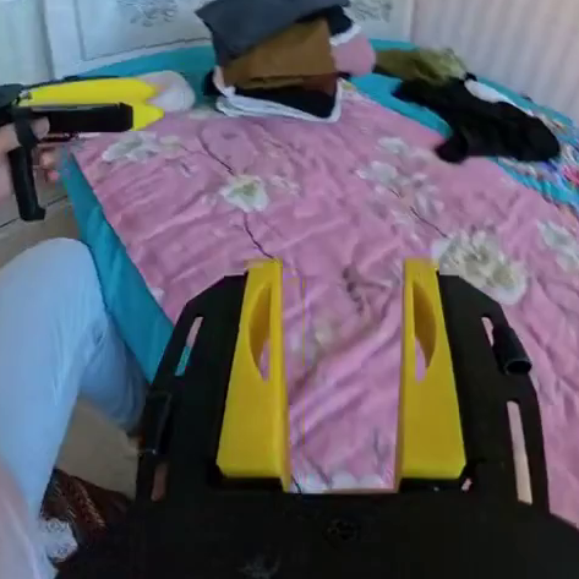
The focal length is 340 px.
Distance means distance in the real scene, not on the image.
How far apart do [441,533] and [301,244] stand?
0.47 metres

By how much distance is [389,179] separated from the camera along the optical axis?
64.4 centimetres

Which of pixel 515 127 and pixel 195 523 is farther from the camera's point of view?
pixel 515 127

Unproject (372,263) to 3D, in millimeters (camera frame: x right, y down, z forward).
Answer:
(120, -37, 490)

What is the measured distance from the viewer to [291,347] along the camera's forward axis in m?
0.39

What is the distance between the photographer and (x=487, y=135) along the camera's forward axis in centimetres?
80.8

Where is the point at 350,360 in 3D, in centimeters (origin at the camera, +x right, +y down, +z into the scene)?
(6.8, 8.2, 38.7)

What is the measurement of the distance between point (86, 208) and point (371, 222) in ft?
1.68

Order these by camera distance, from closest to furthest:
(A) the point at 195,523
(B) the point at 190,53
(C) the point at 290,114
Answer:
(A) the point at 195,523, (C) the point at 290,114, (B) the point at 190,53

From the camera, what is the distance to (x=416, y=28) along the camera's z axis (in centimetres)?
157.0

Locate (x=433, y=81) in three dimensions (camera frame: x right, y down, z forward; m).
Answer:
(0.527, -0.788, 1.078)

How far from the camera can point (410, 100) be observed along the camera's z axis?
97.3cm

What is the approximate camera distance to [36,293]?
426 millimetres

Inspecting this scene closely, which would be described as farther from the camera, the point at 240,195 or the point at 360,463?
the point at 240,195

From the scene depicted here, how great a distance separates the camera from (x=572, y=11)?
2.958 ft

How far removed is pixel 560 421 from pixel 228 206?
57.5cm

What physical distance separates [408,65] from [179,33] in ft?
2.98

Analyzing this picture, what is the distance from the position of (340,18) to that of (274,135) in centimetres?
30.9

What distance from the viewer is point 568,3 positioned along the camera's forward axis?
35.07 inches

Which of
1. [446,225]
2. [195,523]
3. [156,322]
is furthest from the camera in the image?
[446,225]

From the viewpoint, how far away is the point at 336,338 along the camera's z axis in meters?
0.40

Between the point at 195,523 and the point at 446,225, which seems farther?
the point at 446,225

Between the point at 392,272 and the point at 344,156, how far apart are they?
0.33 meters
